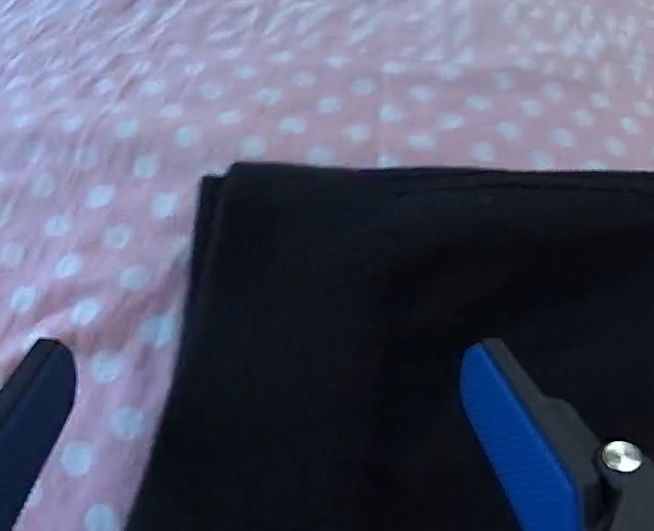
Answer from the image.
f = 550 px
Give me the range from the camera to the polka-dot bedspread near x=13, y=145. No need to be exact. 19 centimetres.
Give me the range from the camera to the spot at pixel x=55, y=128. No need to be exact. 19 centimetres.
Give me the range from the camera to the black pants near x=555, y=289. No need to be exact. 15 centimetres.
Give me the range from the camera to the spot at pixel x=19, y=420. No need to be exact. 8 centimetres.
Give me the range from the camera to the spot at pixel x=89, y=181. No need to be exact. 18 centimetres.
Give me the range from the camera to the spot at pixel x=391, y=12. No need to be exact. 25 centimetres.
